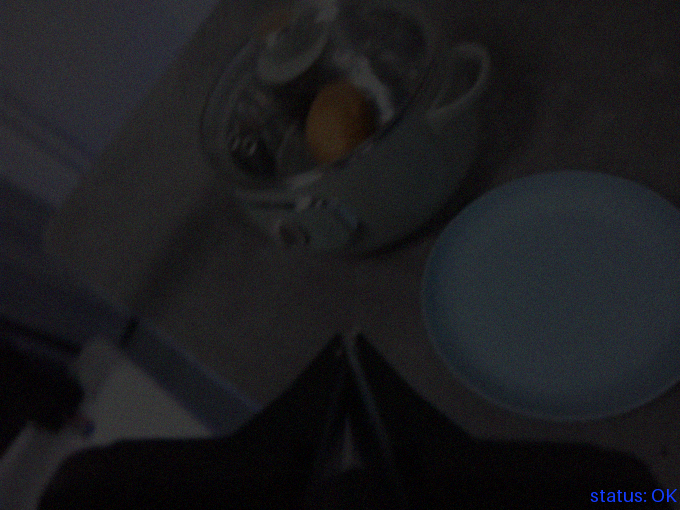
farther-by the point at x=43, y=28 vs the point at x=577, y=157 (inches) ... 28.3
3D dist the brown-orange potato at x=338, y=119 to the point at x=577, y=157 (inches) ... 8.4
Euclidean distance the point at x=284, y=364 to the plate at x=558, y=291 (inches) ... 9.9
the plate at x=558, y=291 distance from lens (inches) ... 14.6
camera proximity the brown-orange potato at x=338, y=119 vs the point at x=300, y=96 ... brown-orange potato at x=338, y=119
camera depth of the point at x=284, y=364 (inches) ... 18.0
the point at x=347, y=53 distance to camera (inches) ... 19.1
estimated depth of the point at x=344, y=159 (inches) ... 14.0
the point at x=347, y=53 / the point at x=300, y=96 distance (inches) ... 2.7
